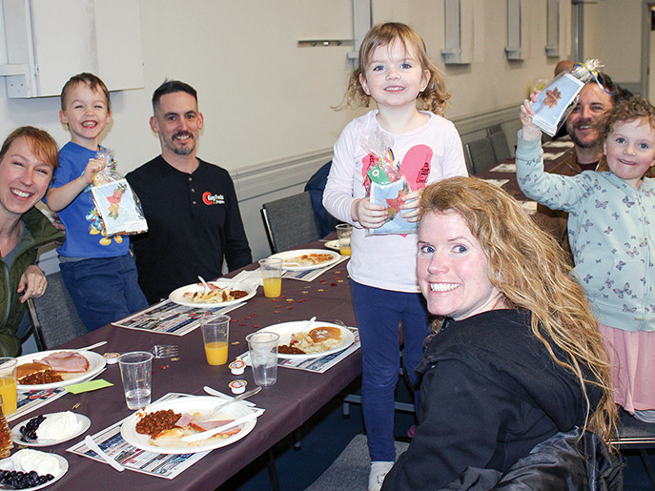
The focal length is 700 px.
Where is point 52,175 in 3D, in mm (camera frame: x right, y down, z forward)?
(-1000, -254, 2510)

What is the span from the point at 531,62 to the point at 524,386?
10.4 m

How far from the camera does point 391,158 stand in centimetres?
219

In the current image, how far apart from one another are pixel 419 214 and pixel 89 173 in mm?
1418

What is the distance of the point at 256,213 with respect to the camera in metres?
4.90

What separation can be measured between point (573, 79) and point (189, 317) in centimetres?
149

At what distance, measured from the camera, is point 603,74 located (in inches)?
135

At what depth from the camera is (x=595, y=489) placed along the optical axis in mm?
1171

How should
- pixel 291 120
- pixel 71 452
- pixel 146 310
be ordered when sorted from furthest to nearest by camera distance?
pixel 291 120, pixel 146 310, pixel 71 452

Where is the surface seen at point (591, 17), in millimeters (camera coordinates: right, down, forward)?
(5133, -4431, 13645)

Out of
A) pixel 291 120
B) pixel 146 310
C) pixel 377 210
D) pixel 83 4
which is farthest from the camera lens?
pixel 291 120

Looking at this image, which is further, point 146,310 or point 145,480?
point 146,310

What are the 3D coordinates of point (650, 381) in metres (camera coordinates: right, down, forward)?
(1.07, 0.45, 2.34)

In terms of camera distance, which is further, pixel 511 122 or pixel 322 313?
pixel 511 122

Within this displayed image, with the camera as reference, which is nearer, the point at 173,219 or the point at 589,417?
the point at 589,417

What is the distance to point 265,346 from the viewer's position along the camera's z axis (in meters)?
1.83

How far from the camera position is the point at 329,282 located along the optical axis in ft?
9.33

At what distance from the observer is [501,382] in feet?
4.06

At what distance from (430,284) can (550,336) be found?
0.88 feet

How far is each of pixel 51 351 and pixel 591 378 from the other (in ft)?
5.00

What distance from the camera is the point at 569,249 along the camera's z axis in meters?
3.02

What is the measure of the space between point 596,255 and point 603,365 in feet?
3.67

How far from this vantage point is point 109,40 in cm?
341
